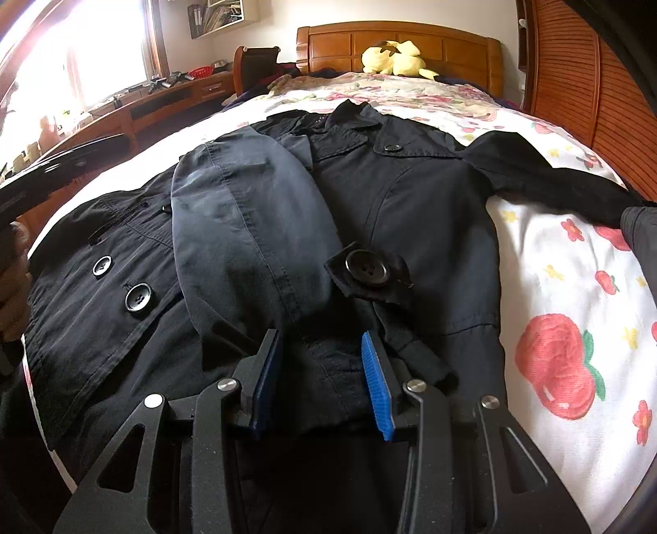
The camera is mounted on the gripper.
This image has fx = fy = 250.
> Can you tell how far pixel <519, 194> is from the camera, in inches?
8.0
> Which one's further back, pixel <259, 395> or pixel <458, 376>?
pixel <458, 376>
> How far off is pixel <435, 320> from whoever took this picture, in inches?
4.5
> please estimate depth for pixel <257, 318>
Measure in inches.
4.7
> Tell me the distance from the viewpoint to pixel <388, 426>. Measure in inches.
2.4
